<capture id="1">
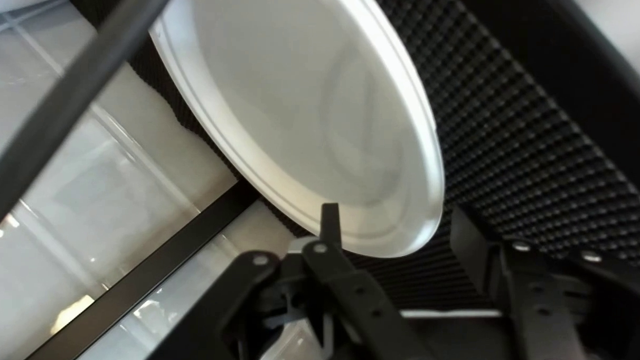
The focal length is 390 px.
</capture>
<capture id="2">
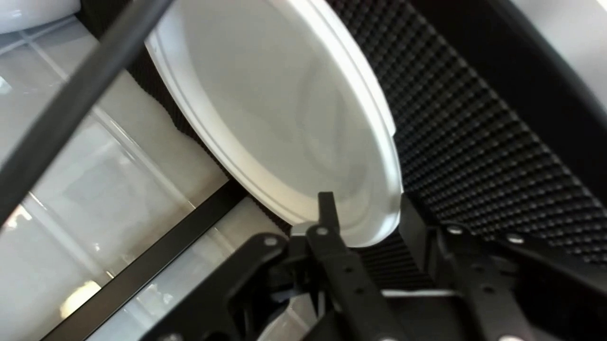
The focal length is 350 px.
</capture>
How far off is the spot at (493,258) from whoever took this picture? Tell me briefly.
Its depth is about 0.117 metres.
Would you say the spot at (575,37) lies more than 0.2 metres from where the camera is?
no
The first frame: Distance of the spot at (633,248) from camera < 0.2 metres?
yes
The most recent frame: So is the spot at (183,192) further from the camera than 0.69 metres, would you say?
no
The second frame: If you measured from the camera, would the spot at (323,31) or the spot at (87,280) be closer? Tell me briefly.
That would be the spot at (323,31).
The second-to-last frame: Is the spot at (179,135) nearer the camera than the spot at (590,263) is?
no
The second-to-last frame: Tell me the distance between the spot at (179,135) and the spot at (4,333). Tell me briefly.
Somewhere around 0.215 metres.
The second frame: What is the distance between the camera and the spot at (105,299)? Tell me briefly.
It's about 0.322 metres away.
